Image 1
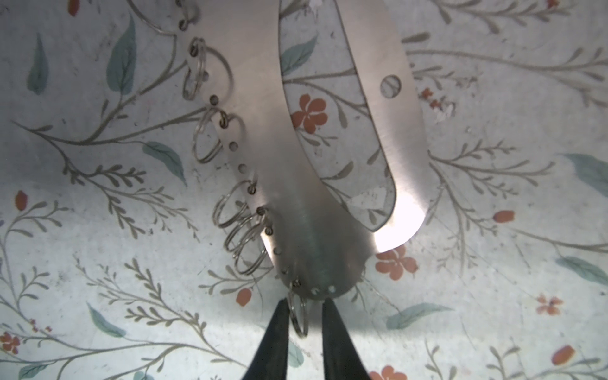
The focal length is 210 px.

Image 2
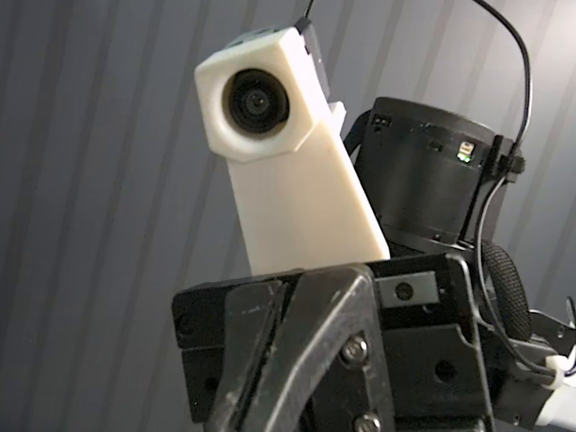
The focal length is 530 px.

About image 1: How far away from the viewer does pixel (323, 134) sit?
Looks like 9.3 centimetres.
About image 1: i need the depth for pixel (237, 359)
Looks like 12.1 centimetres.
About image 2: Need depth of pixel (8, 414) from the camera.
73.1 centimetres or so.
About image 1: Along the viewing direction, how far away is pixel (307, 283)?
About 10.7 centimetres.
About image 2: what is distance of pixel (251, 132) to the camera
Its depth is about 17.1 centimetres.
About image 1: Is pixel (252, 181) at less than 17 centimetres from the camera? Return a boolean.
true
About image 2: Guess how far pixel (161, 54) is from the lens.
Looks like 65.6 centimetres.
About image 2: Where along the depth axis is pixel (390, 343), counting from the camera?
About 18.4 centimetres.
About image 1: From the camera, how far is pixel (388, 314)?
It's about 10.5 centimetres away.
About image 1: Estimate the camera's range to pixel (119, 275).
Estimated at 11.9 centimetres.
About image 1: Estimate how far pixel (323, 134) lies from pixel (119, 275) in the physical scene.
My estimate is 13.3 centimetres.
